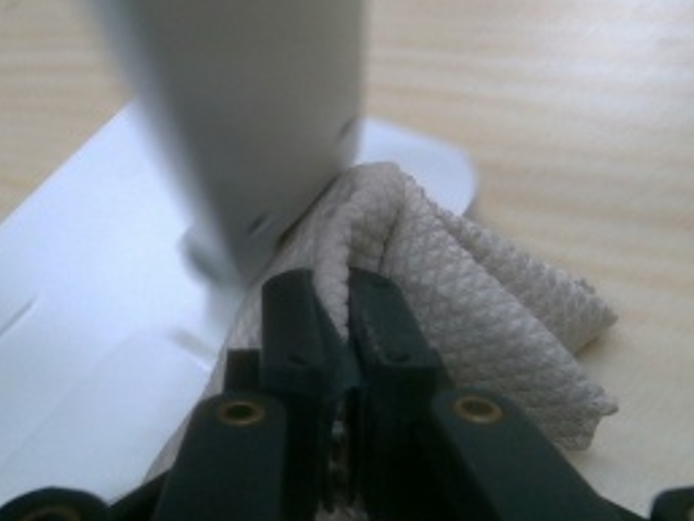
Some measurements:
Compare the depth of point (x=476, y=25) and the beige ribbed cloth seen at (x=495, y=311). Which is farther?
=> Point (x=476, y=25).
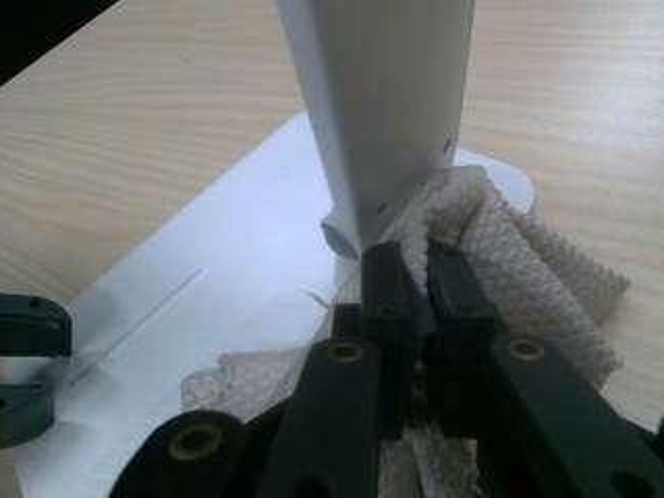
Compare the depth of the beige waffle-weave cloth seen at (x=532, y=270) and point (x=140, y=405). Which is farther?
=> Point (x=140, y=405).
